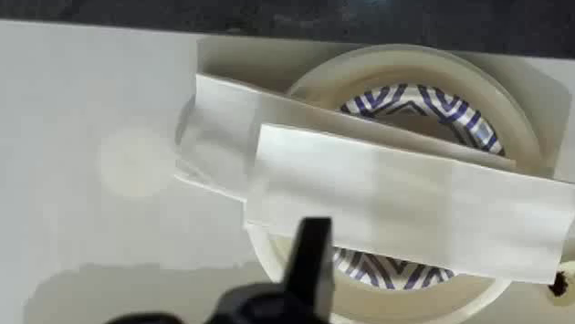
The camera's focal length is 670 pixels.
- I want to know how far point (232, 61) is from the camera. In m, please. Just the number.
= 0.495
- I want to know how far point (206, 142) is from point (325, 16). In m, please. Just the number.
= 0.793
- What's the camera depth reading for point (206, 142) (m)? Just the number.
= 0.492
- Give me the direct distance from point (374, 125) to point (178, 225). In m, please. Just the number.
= 0.172
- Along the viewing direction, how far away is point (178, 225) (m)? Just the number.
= 0.523
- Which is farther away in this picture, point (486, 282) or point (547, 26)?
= point (547, 26)
